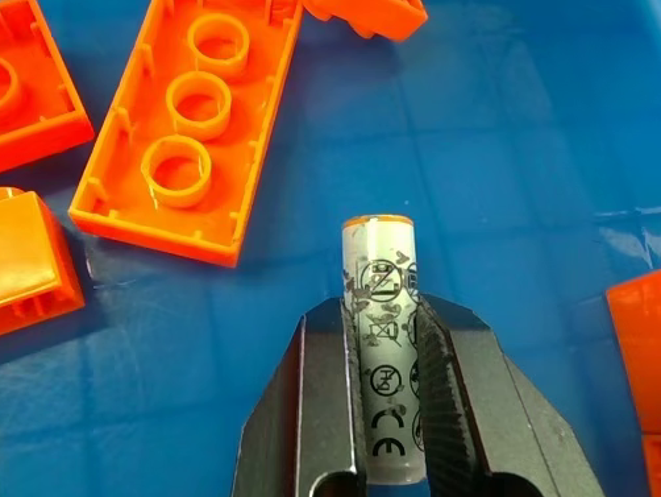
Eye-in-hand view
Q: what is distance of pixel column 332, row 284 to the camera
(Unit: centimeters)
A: 11.5
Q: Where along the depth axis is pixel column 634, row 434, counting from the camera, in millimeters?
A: 117
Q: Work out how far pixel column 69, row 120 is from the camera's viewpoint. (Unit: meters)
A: 0.097
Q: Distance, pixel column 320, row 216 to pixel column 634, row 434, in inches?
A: 3.3
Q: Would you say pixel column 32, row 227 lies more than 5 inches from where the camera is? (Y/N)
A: N.
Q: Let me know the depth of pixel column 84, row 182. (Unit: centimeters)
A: 9.5
